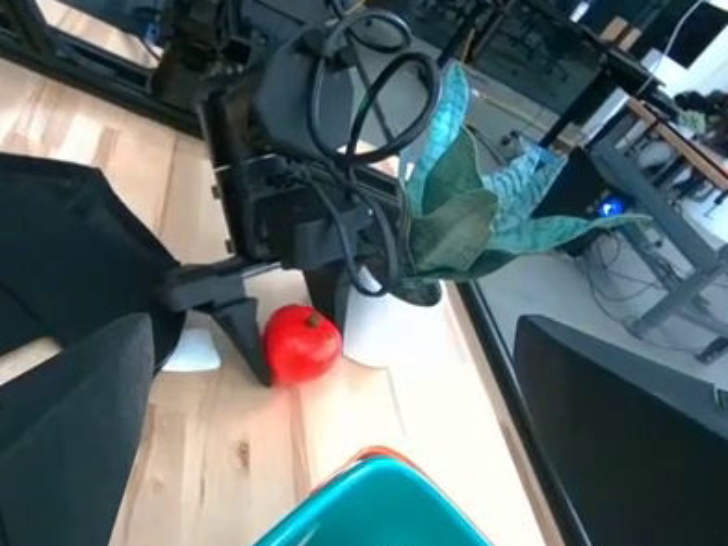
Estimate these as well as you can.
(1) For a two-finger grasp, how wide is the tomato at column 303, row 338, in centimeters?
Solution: Approximately 5.3 centimeters
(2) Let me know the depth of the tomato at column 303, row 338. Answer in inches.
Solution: Approximately 16.4 inches
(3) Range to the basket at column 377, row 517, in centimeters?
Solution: Approximately 31.9 centimeters
